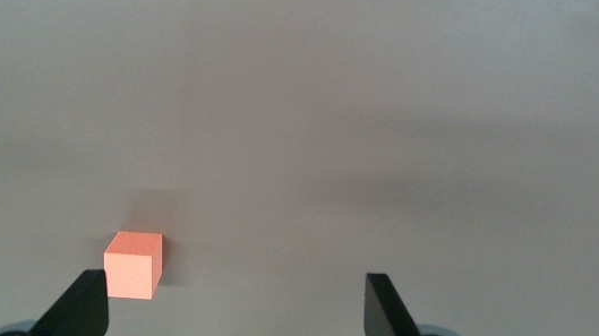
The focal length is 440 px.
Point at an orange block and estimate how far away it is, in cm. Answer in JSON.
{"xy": [134, 255], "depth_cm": 55.1}
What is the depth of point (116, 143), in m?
0.57
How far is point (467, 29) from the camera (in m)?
0.54
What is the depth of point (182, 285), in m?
0.63
